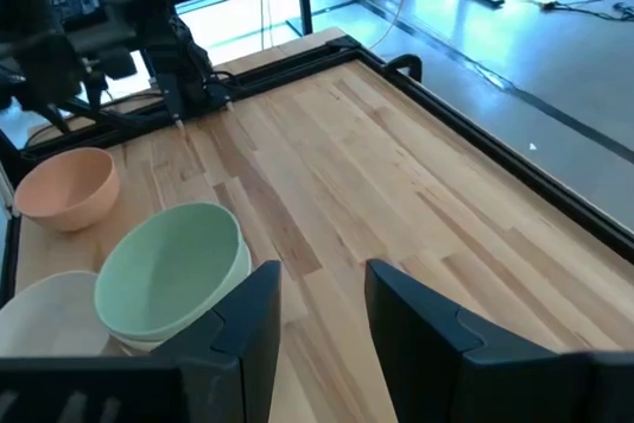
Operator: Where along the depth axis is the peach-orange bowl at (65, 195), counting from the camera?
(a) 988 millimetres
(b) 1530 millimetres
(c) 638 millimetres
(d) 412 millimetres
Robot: c
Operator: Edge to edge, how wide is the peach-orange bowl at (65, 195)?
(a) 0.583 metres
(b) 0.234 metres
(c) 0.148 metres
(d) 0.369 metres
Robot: c
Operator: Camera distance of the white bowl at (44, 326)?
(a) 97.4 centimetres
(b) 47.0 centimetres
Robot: b
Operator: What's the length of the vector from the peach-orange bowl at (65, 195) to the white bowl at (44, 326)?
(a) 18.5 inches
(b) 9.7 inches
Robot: b
